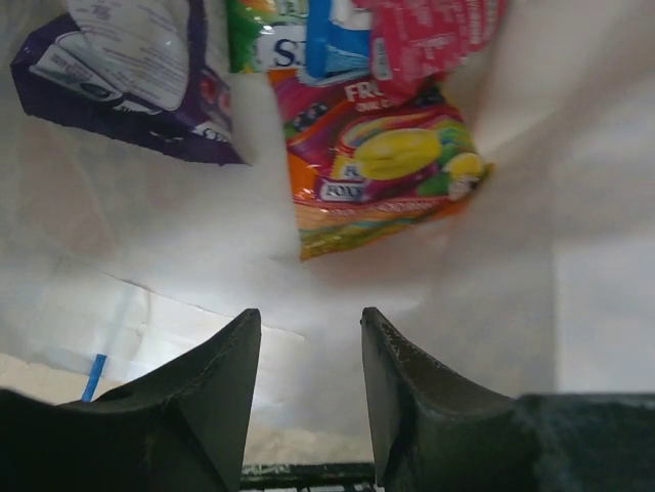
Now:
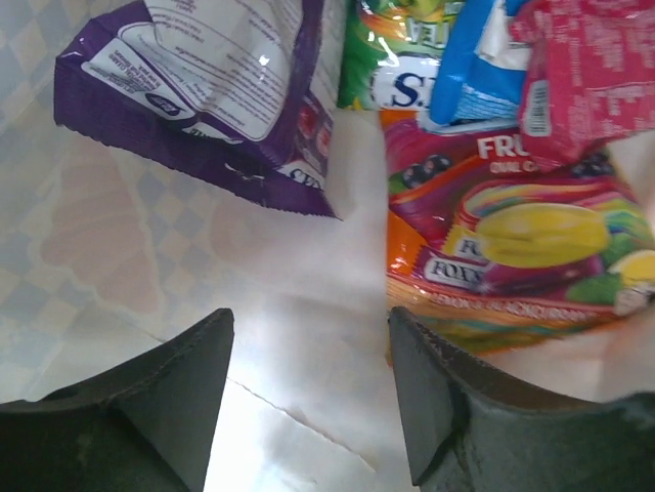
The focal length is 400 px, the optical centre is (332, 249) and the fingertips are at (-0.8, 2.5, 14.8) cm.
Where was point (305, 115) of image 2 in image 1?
[206, 84]
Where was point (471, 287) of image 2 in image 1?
[355, 200]
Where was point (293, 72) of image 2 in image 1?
[190, 52]
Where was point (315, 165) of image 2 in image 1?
[221, 124]
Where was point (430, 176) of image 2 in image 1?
[314, 120]
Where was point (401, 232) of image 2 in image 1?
[299, 167]
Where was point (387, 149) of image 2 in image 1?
[278, 102]
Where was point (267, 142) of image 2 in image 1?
[180, 110]
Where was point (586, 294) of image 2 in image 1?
[429, 189]
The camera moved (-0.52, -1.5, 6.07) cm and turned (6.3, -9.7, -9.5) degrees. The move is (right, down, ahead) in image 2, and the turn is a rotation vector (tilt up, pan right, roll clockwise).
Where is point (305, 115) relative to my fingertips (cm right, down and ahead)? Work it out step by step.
Same point in image 1: (206, 84)
Lens distortion: small, but the point shifts too little to triangulate reliably
Depth: about 17.3 cm
Right of the camera = (x - centre x) * depth / focal length = (305 - 332) * 17.3 / 400 = -1.2 cm
Down from the camera = (y - centre y) * depth / focal length = (115 - 249) * 17.3 / 400 = -5.8 cm
From the fingertips = (right, down, depth) - fingertips = (-1.2, -5.8, 17.3) - (-0.8, 2.5, 14.8) = (-0.4, -8.3, 2.5) cm
Is that point where the fingertips would close? no
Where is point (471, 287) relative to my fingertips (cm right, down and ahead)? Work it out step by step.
Same point in image 1: (355, 200)
Lens distortion: small
Corrected for the turn = (355, 200) rotated by (-6.3, 9.7, 9.5) degrees = (428, 254)
Disparity in x = 428 - 471 = -43 px
Pixels from centre = 428 - 332 = 96 px
Depth = (focal length * move right - pixels from centre * move ahead) / disparity = (400 * (-0.52) - 96 * 6.07) / (-43) = (-208 - 582.72) / (-43) = -790.72 / (-43) = 18.4 cm
Right of the camera = (x - centre x) * depth / focal length = (471 - 332) * 18.4 / 400 = 6.4 cm
Down from the camera = (y - centre y) * depth / focal length = (287 - 249) * 18.4 / 400 = 1.7 cm
From the fingertips = (right, down, depth) - fingertips = (6.4, 1.7, 18.4) - (-0.8, 2.5, 14.8) = (7.2, -0.8, 3.6) cm
Is that point where the fingertips would close? no
